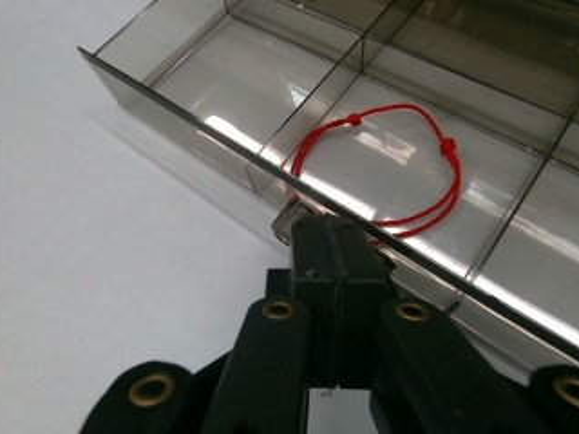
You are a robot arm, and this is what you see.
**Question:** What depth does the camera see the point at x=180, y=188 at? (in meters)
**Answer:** The depth is 0.144 meters.

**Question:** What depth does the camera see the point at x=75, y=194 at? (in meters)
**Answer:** The depth is 0.148 meters.

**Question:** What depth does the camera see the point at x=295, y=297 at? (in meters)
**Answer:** The depth is 0.074 meters.

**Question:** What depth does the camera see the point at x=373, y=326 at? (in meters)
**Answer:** The depth is 0.074 meters.

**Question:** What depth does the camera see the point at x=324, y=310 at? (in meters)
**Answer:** The depth is 0.074 meters.

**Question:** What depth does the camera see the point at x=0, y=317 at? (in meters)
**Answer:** The depth is 0.129 meters.

